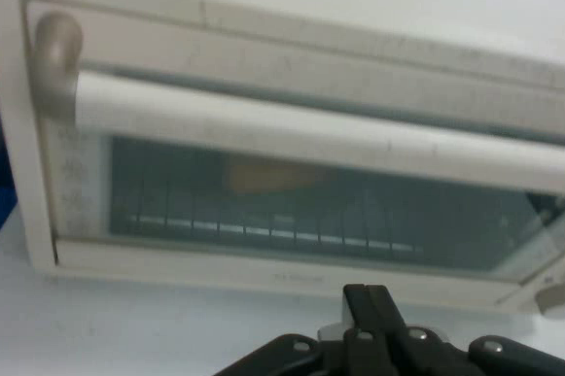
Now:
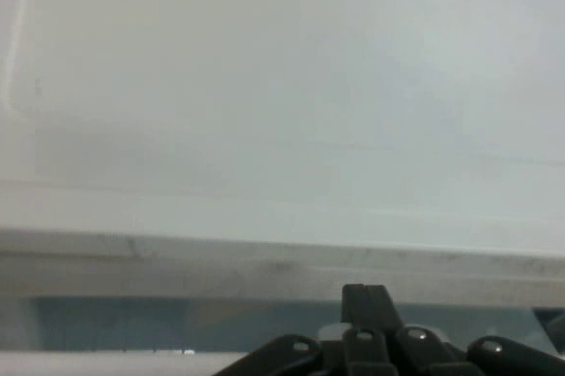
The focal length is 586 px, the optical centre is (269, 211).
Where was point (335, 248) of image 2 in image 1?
[374, 33]
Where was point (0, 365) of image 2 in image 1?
[93, 86]
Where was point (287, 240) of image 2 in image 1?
[332, 21]
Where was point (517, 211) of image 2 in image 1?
[535, 27]
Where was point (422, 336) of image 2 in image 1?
on the gripper
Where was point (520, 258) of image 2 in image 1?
[535, 63]
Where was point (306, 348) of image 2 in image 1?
on the gripper
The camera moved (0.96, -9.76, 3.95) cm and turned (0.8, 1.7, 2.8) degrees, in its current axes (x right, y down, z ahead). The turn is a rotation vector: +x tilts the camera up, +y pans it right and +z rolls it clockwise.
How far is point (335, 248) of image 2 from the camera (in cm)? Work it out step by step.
Same point in image 1: (374, 33)
Lens distortion: small
Corrected for the turn = (374, 33) rotated by (-0.8, -1.7, -2.8) degrees = (347, 38)
Parallax in y = 38 - 248 = -210 px
Pixels from centre = 38 - 211 = -173 px
Depth = (focal length * move down - pixels from centre * move ahead) / parallax = (586 * (-9.76) - (-173) * 3.95) / (-210) = (-5719.36 - (-683.35)) / (-210) = -5036.01 / (-210) = 24.0 cm
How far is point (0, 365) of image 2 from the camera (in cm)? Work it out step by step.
Same point in image 1: (93, 86)
Lens distortion: small
Corrected for the turn = (93, 86) rotated by (-0.8, -1.7, -2.8) degrees = (69, 103)
Parallax in y = 103 - 365 = -262 px
Pixels from centre = 103 - 211 = -108 px
Depth = (focal length * move down - pixels from centre * move ahead) / parallax = (586 * (-9.76) - (-108) * 3.95) / (-262) = (-5719.36 - (-426.6)) / (-262) = -5292.76 / (-262) = 20.2 cm
